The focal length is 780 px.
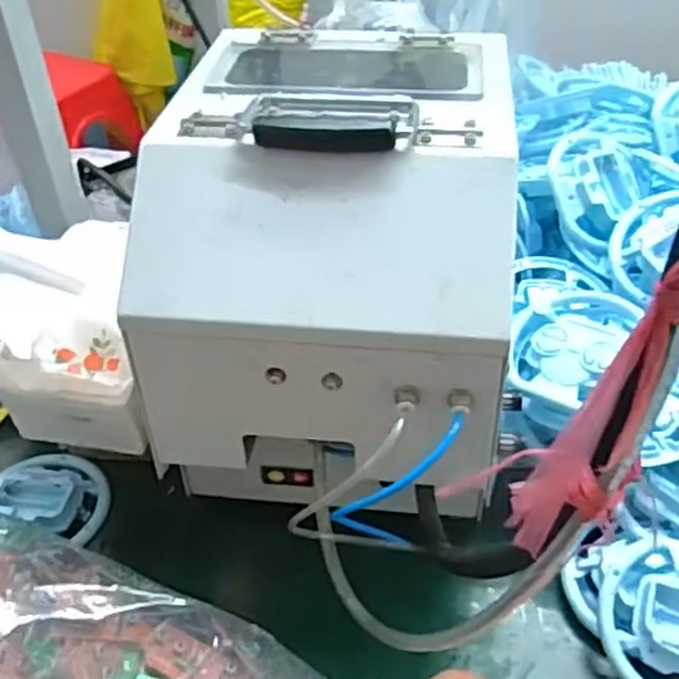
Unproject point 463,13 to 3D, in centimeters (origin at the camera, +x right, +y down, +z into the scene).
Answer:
(10.3, -26.9, 63.1)

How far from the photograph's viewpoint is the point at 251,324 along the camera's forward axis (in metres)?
0.43

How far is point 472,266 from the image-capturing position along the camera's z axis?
16.15 inches

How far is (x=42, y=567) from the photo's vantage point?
0.47 metres

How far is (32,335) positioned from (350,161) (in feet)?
0.73

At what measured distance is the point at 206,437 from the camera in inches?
19.15

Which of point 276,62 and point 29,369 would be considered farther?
point 276,62

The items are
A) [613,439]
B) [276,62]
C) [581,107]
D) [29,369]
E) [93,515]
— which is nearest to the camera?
[613,439]

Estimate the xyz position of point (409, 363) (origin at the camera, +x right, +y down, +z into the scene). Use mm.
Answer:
(38, 13, 425)

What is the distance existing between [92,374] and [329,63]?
26.2 cm

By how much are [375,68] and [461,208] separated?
6.34 inches

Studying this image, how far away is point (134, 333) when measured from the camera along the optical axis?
1.436 feet

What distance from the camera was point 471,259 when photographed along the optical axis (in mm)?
411

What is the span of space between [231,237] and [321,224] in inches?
2.01

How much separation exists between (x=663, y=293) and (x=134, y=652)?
34.0cm

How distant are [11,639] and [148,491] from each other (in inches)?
7.88

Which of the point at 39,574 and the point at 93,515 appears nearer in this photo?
the point at 39,574

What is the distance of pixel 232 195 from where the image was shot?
1.420 feet

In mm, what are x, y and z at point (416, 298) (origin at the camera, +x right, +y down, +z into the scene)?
(41, -22, 415)

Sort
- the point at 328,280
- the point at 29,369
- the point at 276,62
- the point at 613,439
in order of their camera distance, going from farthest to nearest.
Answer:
1. the point at 276,62
2. the point at 29,369
3. the point at 328,280
4. the point at 613,439

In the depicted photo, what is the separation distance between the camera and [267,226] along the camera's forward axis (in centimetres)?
43.0

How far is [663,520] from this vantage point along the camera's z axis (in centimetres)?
52.0

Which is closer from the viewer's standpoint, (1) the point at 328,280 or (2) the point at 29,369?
(1) the point at 328,280
